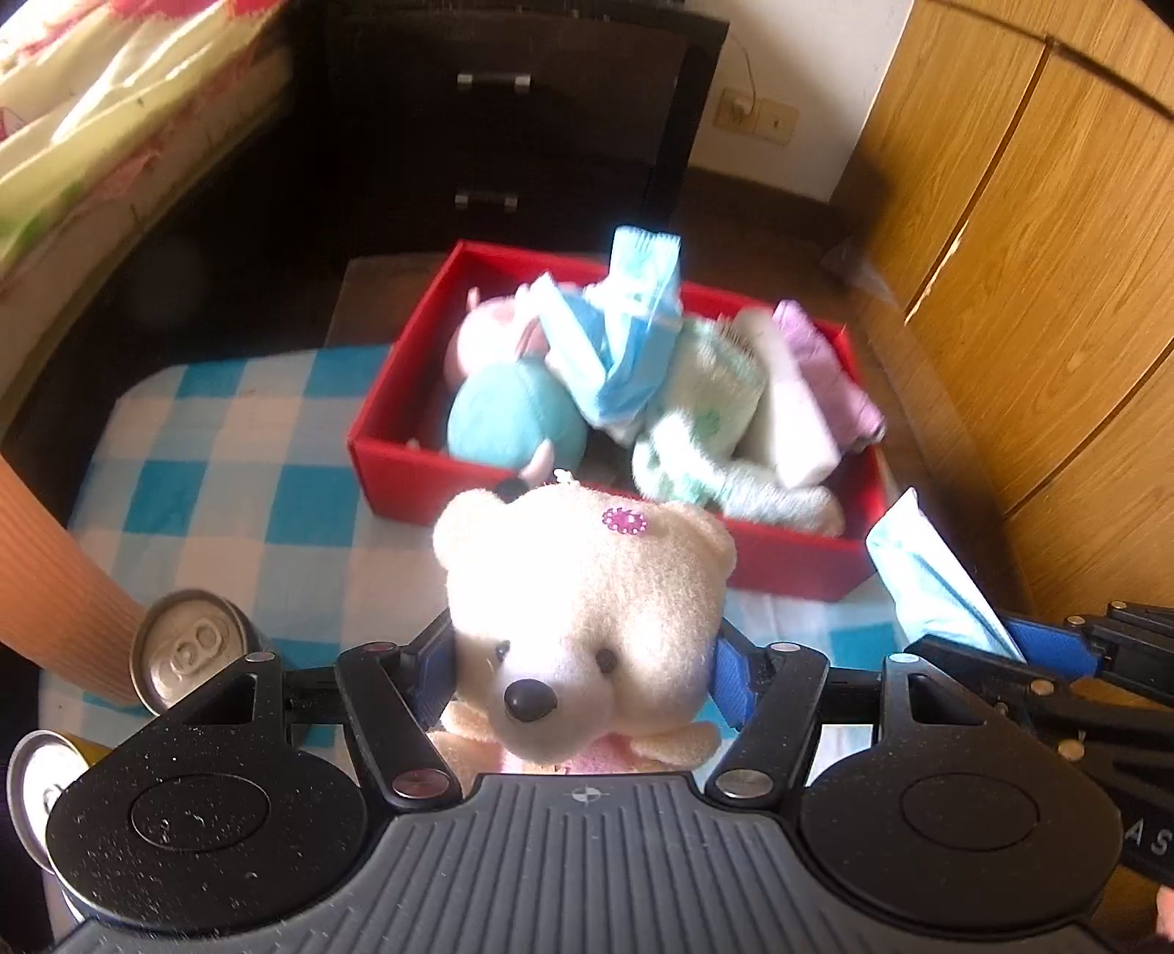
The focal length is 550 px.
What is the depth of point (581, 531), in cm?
12.2
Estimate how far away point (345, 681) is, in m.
0.083
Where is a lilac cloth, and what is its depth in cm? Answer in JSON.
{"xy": [830, 368], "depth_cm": 31.9}
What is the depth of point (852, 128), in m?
0.870
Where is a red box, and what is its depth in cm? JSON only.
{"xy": [422, 483], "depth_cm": 25.8}
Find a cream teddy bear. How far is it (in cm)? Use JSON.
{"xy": [580, 610], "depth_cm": 11.3}
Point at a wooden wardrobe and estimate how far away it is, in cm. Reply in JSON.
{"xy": [1028, 257], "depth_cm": 50.9}
